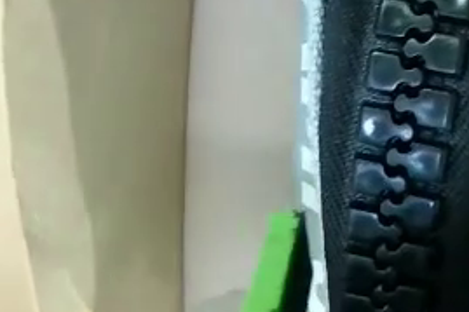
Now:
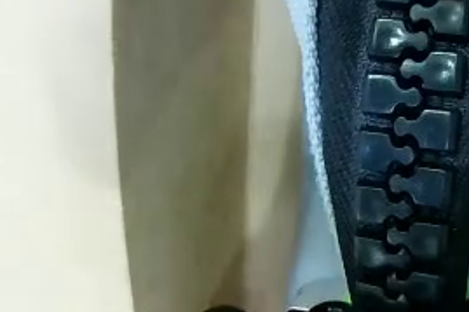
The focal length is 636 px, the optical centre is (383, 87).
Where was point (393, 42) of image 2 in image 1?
moved
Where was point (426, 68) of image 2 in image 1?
moved
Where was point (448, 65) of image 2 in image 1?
moved
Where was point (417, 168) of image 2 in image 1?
moved
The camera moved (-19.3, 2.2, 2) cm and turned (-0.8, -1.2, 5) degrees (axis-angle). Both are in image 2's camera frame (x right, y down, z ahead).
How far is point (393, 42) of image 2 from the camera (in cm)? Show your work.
In image 1: it moved, so can't triangulate
Estimated depth ≈ 8.7 cm
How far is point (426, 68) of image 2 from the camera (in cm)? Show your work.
In image 1: it moved, so can't triangulate
Estimated depth ≈ 8.7 cm
